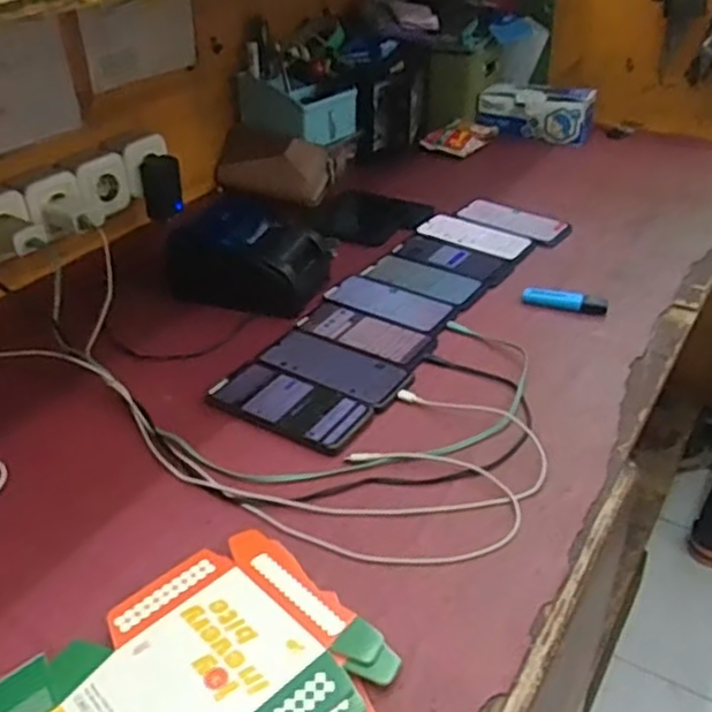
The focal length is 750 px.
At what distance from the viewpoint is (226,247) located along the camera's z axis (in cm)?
96.0

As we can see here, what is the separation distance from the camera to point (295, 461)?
2.406 ft

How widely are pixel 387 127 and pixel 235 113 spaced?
291 mm

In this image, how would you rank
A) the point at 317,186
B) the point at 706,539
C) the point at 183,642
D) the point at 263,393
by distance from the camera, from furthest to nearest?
the point at 706,539
the point at 317,186
the point at 263,393
the point at 183,642

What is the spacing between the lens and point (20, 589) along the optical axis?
24.57 inches

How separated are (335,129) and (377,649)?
3.250 feet

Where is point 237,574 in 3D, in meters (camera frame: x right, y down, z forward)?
(-0.094, 0.174, 0.600)

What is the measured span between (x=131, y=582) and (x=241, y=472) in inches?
5.91

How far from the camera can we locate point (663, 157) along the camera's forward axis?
1.363m

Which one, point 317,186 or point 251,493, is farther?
point 317,186

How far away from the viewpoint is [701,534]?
5.517ft

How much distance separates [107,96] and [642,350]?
82.3 centimetres

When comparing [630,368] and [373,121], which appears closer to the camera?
[630,368]

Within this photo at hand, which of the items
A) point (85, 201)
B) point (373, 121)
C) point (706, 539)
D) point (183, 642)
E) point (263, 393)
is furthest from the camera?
point (706, 539)

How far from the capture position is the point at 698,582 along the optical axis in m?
1.617

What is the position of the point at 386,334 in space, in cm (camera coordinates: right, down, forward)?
(3.7, -2.6, 92.3)

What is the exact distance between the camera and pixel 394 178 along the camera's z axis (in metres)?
1.441

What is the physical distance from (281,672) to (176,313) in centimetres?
55.3

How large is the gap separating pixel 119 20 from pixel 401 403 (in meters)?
0.713

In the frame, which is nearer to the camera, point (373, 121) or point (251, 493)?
point (251, 493)

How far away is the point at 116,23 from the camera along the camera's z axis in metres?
1.079

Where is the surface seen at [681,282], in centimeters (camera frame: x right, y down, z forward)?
(44.6, -10.0, 103.3)

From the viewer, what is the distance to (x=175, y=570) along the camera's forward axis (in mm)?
607
